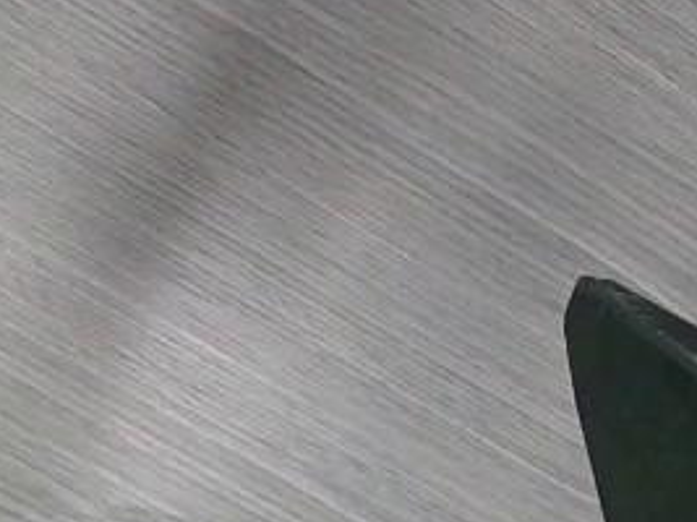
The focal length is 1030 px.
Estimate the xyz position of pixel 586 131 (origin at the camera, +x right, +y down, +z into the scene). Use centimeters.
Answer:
(7.0, -3.9, 30.7)

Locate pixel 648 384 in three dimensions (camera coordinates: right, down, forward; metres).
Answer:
(0.035, 0.014, 0.122)

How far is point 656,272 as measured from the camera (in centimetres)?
31.7

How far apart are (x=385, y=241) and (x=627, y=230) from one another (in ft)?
0.243

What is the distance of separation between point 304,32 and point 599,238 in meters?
0.108

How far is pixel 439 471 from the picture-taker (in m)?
0.316

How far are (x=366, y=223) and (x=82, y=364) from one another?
0.092m

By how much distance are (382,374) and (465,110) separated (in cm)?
8.2

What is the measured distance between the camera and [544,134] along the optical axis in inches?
12.01

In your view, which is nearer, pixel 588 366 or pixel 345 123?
pixel 588 366

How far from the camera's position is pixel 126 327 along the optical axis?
0.295 metres

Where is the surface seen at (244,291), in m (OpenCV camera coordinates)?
(-0.031, 0.008, 0.299)

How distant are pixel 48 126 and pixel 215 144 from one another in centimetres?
4.8

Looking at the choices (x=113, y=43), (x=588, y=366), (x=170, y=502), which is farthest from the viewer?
(x=170, y=502)

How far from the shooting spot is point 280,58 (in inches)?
11.41

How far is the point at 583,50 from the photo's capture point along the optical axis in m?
0.303

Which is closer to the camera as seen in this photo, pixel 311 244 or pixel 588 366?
pixel 588 366

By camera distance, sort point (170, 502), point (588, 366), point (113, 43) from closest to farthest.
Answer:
point (588, 366), point (113, 43), point (170, 502)

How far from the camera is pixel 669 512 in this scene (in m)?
0.117

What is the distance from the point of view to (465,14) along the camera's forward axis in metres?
0.296

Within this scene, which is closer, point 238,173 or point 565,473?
point 238,173

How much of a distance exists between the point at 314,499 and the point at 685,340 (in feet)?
0.683

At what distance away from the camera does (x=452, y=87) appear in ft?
0.980
